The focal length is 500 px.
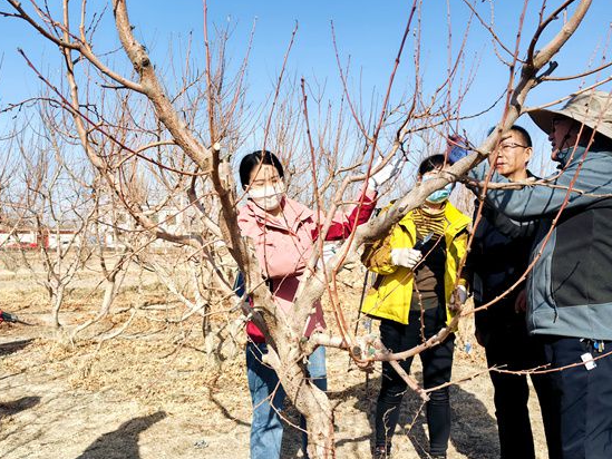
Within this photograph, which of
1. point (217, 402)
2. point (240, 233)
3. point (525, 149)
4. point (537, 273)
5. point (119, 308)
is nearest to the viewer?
point (240, 233)

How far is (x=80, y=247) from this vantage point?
641cm

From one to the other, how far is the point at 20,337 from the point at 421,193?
7.59 m

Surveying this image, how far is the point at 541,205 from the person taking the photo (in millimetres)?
1934

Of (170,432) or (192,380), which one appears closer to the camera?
(170,432)

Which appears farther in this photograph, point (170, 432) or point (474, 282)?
point (170, 432)

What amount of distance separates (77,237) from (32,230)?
642 mm

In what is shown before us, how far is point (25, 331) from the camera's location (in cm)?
776

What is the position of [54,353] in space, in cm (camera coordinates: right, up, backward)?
(-314, -155, -586)

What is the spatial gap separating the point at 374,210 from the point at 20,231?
6.70 m

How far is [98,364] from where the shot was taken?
5420 millimetres

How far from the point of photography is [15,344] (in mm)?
6636

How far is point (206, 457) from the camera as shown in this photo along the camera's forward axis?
3.16 m

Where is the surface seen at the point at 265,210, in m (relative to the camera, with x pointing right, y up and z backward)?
(-0.18, 0.08, -2.17)

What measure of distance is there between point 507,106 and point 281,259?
3.52 feet

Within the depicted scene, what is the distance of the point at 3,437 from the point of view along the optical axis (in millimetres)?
3488

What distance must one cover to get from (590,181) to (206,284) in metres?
4.32

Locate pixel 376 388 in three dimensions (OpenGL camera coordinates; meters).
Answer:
(0.68, -1.56, -4.87)

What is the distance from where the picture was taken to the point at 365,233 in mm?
1726

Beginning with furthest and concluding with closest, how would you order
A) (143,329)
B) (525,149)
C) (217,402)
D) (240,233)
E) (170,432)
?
(143,329) > (217,402) > (170,432) > (525,149) > (240,233)

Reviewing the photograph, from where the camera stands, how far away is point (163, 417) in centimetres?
392

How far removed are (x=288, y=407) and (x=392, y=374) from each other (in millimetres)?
1564

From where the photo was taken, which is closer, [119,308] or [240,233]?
[240,233]
